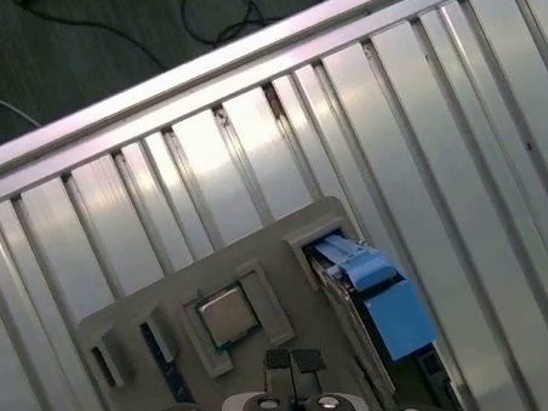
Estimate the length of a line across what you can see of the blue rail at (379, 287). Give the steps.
True size ≈ 2.2 cm
Edge pixels: (360, 303), (400, 271)
Size in pixels = sqrt((400 - 360)^2 + (303 - 271)^2) = 51 px
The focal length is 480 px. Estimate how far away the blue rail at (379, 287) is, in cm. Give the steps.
Distance = focal length * true size / size in pixels = 480 * 2.2 / 51 = 20.7 cm
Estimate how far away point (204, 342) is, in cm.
32.9
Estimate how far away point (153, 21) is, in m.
1.190
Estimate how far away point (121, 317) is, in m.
0.337
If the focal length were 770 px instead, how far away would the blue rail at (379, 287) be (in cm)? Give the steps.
Distance = focal length * true size / size in pixels = 770 * 2.2 / 51 = 33.2 cm
